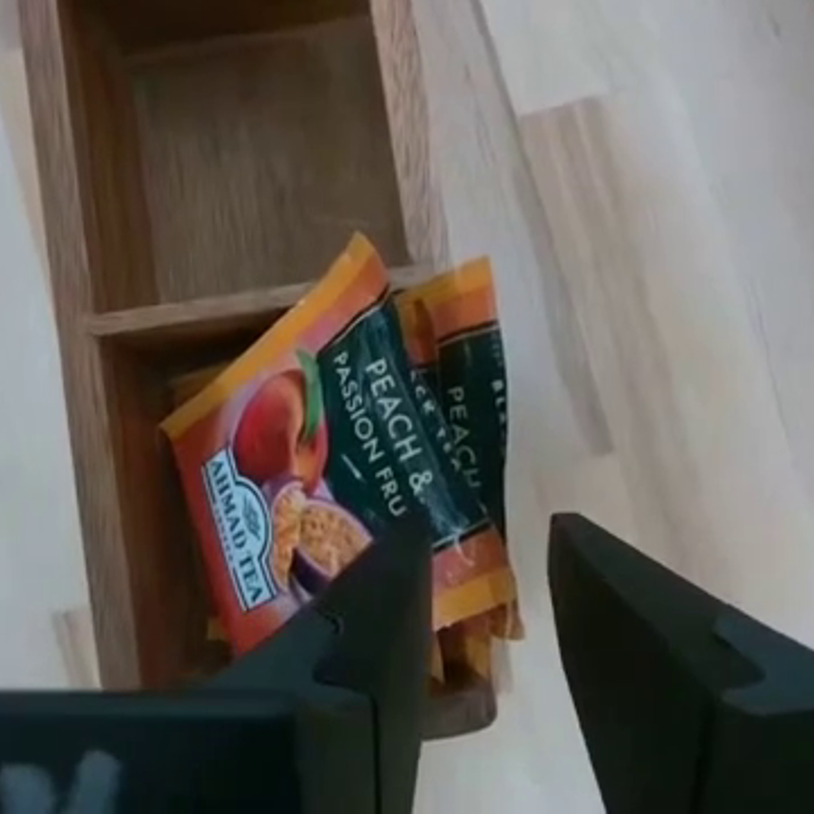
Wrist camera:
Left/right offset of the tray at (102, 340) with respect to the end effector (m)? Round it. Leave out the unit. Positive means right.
-0.07
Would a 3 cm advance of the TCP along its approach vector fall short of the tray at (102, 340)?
Yes.
